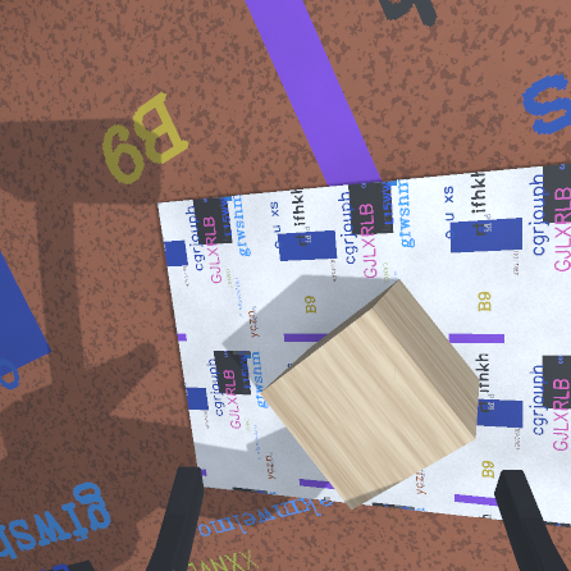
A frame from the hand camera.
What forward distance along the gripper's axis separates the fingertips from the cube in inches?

0.9 in

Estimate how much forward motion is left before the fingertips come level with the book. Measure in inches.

2.4 in

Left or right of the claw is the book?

right

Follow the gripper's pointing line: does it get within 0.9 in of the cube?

yes

